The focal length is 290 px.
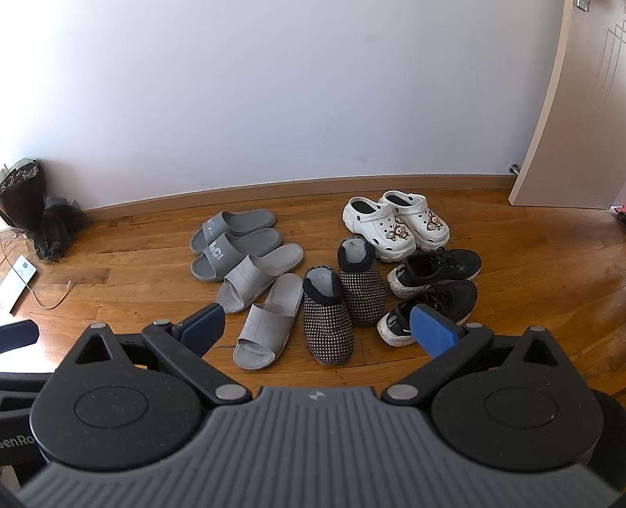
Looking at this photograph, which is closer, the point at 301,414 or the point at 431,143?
the point at 301,414

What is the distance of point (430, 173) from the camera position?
2.970 feet

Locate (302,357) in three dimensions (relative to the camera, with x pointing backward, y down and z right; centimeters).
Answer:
(-62.4, 22.4, -3.6)

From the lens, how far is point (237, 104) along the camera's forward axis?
70.4 cm

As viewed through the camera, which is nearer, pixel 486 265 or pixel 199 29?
pixel 199 29

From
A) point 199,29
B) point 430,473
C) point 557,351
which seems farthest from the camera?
point 199,29

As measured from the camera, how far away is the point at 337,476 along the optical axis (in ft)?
0.13

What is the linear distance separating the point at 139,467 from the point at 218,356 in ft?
2.16

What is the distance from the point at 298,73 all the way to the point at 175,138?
1.354 feet

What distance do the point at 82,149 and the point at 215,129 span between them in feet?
1.69

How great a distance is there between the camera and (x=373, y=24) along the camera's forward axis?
1.835 ft

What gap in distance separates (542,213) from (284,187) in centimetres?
100.8

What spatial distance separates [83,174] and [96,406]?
1136mm

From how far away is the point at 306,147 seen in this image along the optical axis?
822mm

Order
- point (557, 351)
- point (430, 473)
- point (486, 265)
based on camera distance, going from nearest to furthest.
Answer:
point (430, 473) → point (557, 351) → point (486, 265)

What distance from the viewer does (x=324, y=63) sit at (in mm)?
639

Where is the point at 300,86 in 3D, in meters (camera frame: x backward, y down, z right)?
(-0.683, -0.462, -0.048)

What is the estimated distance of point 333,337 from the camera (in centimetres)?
58.7

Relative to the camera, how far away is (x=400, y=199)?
776 millimetres

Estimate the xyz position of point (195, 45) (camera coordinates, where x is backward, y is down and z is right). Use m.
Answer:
(-0.558, -0.557, -0.321)

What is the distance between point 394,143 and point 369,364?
64.1 cm

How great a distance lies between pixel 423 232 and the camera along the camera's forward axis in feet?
2.38

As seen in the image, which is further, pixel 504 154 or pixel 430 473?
pixel 504 154
